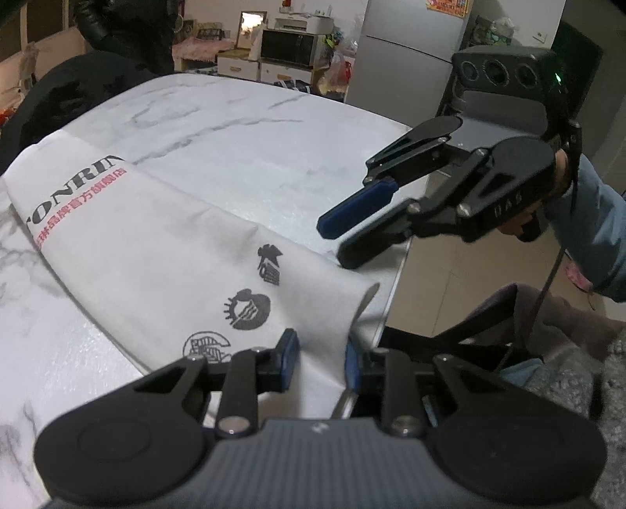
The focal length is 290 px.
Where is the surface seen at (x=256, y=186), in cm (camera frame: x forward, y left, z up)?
(26.0, 6.0, 7.9)

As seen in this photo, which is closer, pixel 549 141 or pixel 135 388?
pixel 135 388

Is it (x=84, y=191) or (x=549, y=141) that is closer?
(x=549, y=141)

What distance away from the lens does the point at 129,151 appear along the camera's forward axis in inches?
10.82

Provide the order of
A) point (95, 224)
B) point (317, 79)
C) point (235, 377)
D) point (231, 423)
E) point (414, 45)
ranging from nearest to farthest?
1. point (231, 423)
2. point (235, 377)
3. point (95, 224)
4. point (414, 45)
5. point (317, 79)

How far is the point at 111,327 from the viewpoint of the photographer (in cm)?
14.8

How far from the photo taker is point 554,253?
160.3cm

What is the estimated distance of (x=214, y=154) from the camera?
0.939 ft

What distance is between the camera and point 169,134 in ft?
0.996

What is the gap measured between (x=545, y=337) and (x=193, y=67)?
3194mm

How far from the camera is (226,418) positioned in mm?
61

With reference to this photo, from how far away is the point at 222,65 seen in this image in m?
1.991

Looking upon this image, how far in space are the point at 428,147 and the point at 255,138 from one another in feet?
0.716

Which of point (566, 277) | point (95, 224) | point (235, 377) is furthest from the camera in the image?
point (566, 277)

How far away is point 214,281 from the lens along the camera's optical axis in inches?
7.16

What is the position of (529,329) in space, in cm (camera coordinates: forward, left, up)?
(36.4, -32.6, -9.1)

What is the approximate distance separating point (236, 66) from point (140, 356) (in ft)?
8.554

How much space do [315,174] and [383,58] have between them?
157.4 centimetres

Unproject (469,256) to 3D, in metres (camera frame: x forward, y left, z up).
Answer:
(1.373, -0.770, 0.075)

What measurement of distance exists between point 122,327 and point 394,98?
5.851 ft

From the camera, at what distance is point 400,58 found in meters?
1.283

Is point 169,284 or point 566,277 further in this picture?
point 566,277

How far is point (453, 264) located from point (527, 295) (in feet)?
3.241
